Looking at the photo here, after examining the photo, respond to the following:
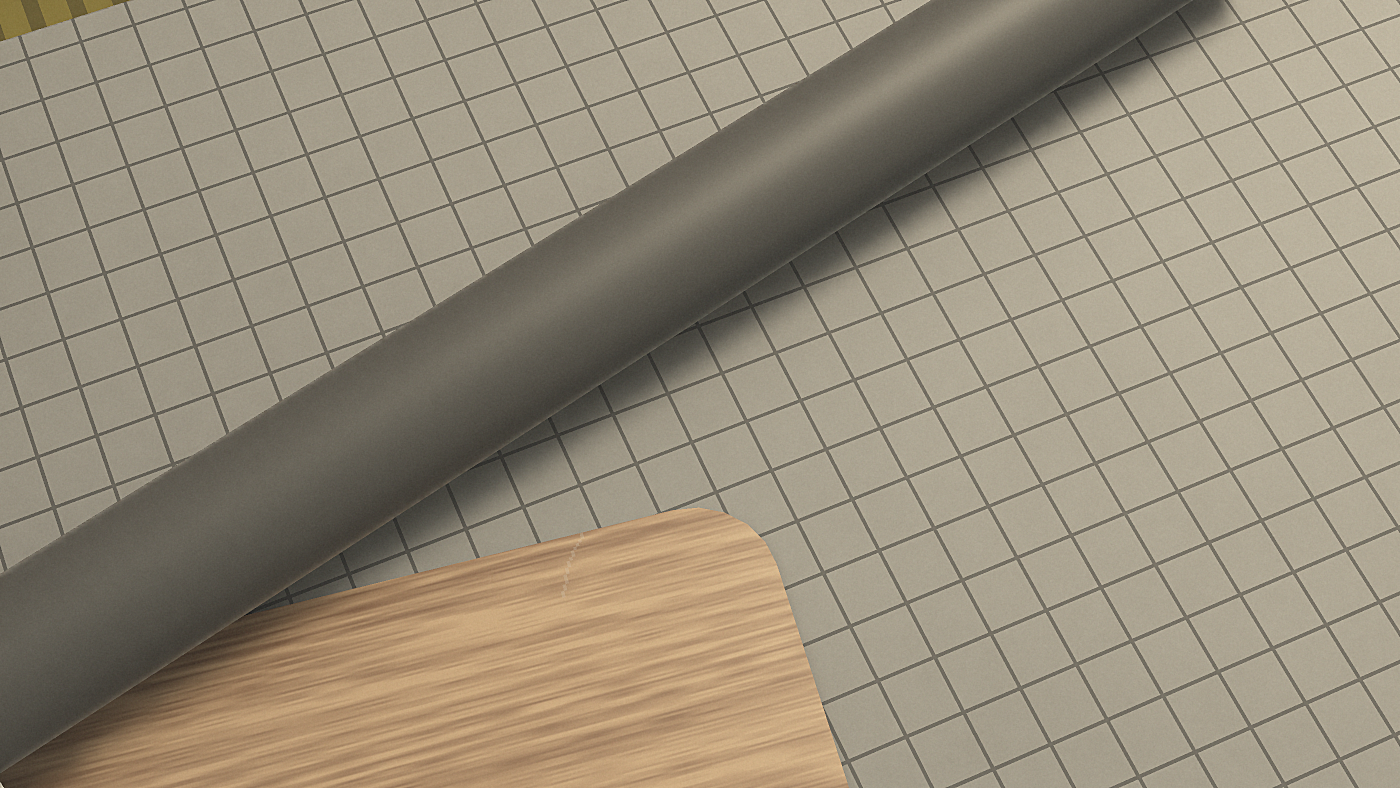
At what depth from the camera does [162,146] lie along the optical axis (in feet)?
1.224

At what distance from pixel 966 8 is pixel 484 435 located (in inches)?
4.39

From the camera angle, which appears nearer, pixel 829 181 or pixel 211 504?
pixel 211 504

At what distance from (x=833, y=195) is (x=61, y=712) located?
0.146m

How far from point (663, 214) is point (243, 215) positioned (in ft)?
0.262

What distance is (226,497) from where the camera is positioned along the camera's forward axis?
1.022ft

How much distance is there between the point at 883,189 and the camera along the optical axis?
354 mm

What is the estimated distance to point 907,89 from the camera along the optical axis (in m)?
0.350

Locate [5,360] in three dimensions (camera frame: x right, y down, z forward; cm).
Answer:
(-11.7, -0.6, 35.2)

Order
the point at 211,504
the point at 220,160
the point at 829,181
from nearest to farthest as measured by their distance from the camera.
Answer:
the point at 211,504 < the point at 829,181 < the point at 220,160

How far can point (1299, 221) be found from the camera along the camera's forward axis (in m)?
0.370

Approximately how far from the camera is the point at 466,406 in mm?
323

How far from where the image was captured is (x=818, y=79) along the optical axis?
353mm

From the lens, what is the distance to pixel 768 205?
1.118 ft

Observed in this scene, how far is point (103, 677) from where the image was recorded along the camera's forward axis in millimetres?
307

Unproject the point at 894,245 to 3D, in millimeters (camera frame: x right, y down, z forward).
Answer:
(34, -26, 366)

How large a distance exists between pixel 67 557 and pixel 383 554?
0.051 meters

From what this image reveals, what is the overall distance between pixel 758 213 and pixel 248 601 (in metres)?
0.101

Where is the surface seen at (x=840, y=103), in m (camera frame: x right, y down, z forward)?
(0.023, -0.048, 0.348)

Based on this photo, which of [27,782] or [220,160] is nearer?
[27,782]

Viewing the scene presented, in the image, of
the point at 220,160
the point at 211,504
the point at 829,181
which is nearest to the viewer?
the point at 211,504

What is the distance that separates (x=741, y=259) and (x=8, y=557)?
127mm
